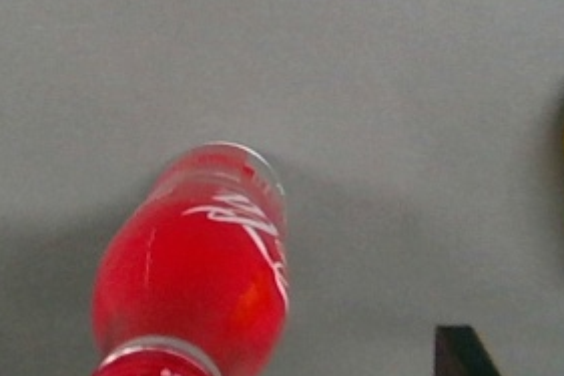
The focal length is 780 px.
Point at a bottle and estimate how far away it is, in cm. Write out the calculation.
Pixel: (189, 284)
Endpoints: (93, 302), (260, 371)
Span in pixels = sqrt((260 - 93)**2 + (371 - 302)**2) = 181 px
Actual span ~ 3.8 cm
Distance = focal length * actual span / span in pixels = 780 * 3.8 / 181 = 16.4 cm
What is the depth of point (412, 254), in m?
0.316
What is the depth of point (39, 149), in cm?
31.5
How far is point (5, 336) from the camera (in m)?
0.320
